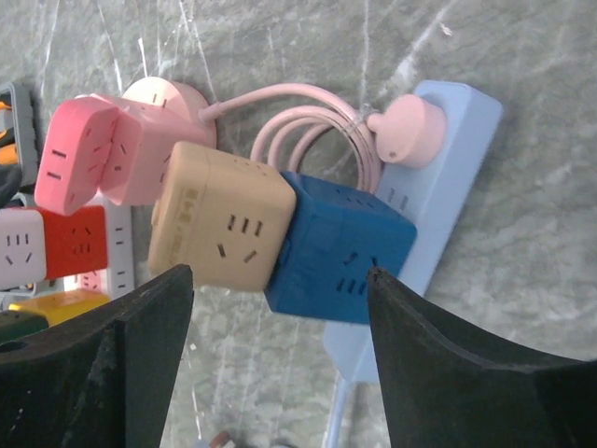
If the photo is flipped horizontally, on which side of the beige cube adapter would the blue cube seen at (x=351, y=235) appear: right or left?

left

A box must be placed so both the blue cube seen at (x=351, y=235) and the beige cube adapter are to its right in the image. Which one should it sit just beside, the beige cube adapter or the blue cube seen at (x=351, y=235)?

the beige cube adapter

